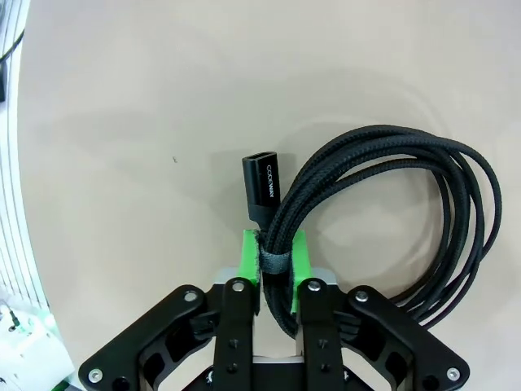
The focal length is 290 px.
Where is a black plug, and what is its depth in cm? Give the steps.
Position in the image: (261, 166)
Edge pixels: (246, 193), (279, 189)
Apparent size = sqrt((279 - 246)^2 + (193 - 189)^2) = 33 px
Real size: about 1.6 cm
Depth = focal length * real size / apparent size = 290 * 1.6 / 33 = 14.1 cm
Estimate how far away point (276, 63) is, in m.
0.14
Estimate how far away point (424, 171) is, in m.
0.15
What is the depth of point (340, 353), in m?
0.08
